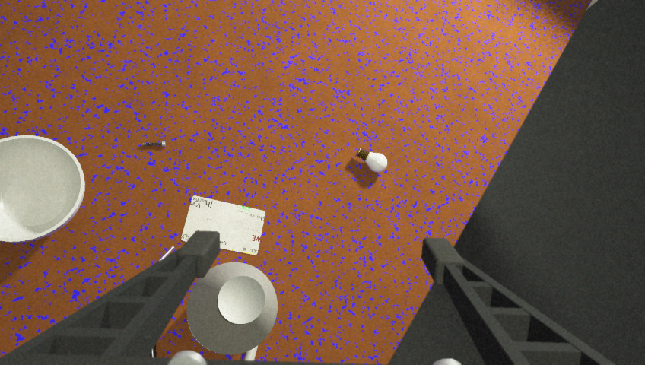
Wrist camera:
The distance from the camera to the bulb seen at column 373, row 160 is 564 mm.
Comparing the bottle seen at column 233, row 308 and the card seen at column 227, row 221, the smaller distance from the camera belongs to the bottle.
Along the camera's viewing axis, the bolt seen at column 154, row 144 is 511 mm out.
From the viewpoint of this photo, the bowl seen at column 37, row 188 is 463 mm away.
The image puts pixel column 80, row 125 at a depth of 500 mm.
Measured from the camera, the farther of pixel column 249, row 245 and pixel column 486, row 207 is pixel column 486, row 207.
